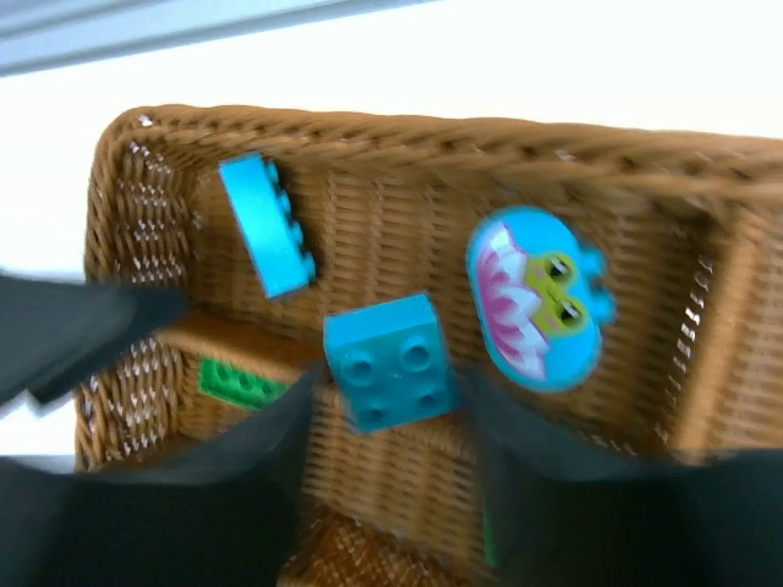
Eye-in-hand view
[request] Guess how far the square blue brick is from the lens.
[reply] From where the picture was taken, the square blue brick is about 142 mm away.
